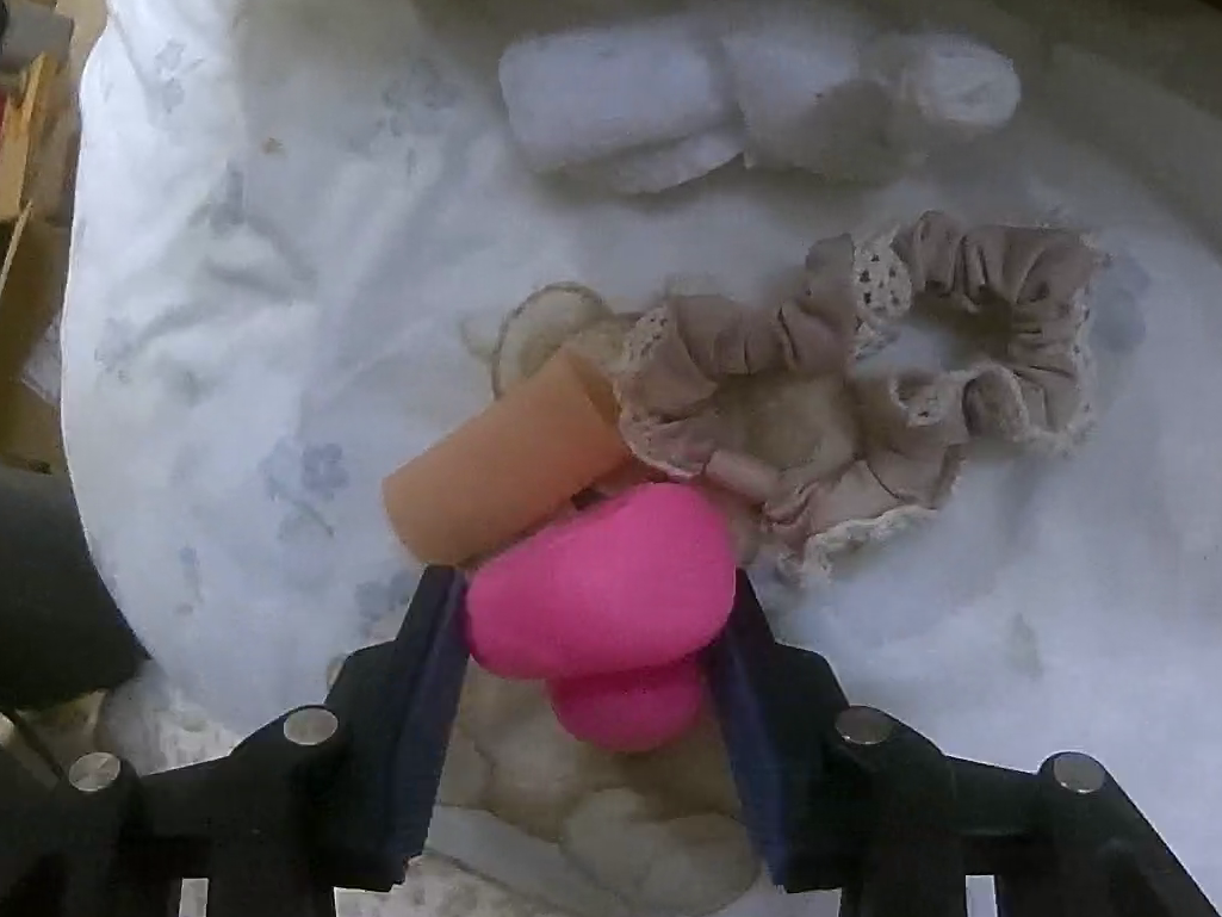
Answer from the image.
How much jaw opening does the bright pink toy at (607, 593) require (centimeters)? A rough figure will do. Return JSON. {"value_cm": 4}
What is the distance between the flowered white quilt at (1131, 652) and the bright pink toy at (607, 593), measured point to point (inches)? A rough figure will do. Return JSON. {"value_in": 4}
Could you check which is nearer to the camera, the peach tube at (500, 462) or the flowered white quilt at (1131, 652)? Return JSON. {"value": "flowered white quilt"}
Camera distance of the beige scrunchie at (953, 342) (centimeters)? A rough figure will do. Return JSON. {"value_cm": 10}
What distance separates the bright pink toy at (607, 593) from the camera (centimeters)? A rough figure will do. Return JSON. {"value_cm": 10}
